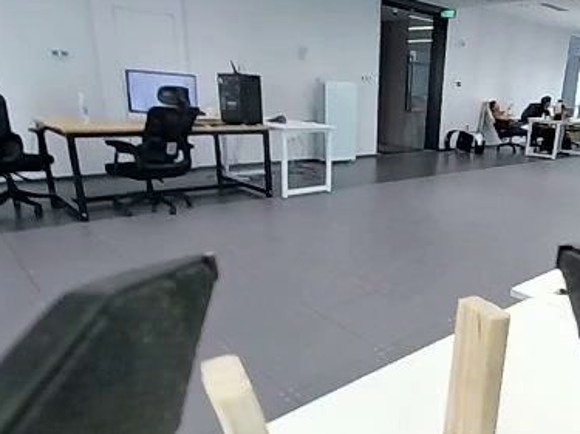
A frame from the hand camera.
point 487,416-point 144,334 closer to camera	point 144,334
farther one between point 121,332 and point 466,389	point 466,389
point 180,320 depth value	8.5cm
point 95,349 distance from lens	6.5cm
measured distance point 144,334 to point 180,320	1.0cm
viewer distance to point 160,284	8.1cm
